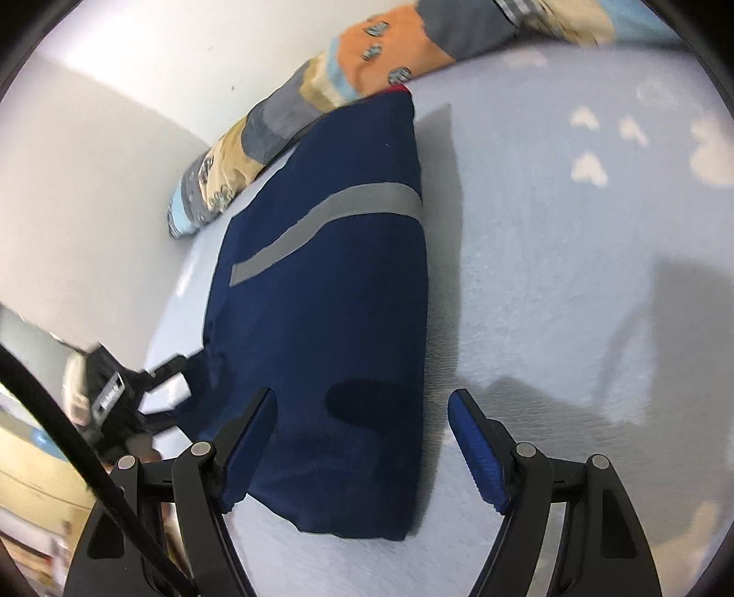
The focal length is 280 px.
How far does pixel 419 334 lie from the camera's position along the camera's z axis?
0.146 m

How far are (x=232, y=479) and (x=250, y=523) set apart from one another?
20.7 cm

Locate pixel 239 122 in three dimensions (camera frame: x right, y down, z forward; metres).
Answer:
(-0.315, -0.490, 0.539)

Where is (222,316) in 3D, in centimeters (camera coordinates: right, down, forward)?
(-14.5, 0.0, 26.5)

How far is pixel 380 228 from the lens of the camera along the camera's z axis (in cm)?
15.6

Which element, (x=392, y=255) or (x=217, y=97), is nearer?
(x=392, y=255)

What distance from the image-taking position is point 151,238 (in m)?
0.834

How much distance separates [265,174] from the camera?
588 mm

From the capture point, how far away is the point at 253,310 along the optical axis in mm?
219

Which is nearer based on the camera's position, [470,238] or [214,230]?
[470,238]

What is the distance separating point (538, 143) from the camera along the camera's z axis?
0.157 meters

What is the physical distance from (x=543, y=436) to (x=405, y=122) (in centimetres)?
24.8

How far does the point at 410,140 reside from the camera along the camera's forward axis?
195 millimetres

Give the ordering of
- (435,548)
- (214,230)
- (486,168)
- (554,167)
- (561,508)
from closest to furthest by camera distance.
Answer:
(561,508)
(435,548)
(554,167)
(486,168)
(214,230)

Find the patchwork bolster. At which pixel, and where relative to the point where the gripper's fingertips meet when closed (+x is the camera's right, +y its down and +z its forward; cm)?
[293,109], offset (-13.5, -42.7, 28.8)

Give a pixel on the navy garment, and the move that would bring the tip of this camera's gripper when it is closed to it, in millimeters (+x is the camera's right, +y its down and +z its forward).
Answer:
[331,299], offset (-19, -46, 24)

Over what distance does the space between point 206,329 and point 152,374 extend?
0.289 ft

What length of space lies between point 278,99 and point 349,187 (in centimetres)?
44.7

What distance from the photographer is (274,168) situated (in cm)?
55.9
